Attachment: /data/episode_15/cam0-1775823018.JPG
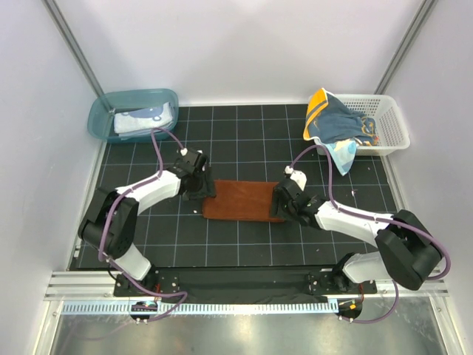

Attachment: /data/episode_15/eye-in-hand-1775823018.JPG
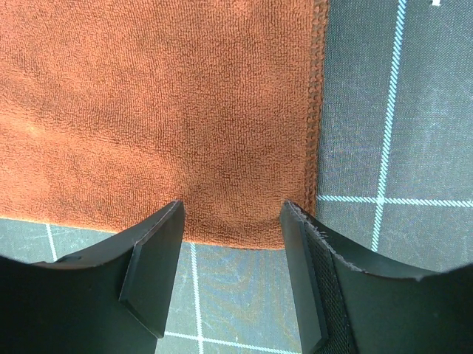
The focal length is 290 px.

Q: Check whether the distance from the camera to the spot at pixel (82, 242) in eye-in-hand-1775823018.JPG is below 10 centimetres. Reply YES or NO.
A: NO.
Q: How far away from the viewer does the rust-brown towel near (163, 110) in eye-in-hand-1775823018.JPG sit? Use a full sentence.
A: The range from the camera to the rust-brown towel near (163, 110) in eye-in-hand-1775823018.JPG is 15.6 centimetres.
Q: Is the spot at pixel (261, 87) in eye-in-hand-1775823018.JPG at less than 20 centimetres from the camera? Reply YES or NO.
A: YES.
